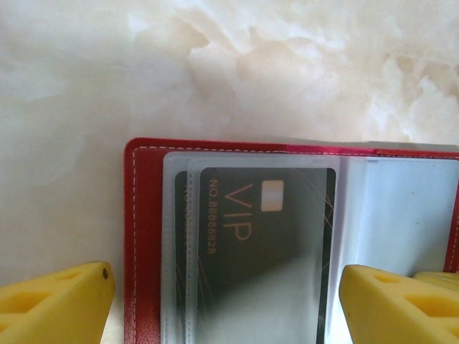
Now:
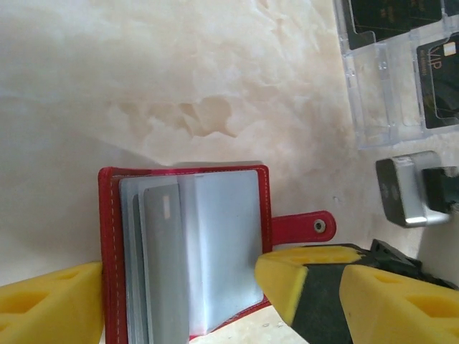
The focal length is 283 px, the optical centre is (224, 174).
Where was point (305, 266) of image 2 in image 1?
moved
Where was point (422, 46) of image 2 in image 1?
out of view
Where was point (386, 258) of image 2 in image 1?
moved
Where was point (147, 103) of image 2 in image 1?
[423, 60]
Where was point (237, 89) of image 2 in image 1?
out of view
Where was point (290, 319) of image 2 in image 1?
out of view
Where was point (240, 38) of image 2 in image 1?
out of view
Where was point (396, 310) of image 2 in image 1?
on the gripper
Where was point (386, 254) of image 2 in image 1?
out of view
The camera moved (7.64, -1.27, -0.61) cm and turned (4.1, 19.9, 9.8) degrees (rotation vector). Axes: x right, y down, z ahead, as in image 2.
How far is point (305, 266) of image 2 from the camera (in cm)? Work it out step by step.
Same point in image 1: it moved, so can't triangulate
Depth by eye ≈ 15.5 cm
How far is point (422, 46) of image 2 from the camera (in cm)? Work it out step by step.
Same point in image 1: out of view, so can't triangulate
Depth by eye ≈ 28.3 cm
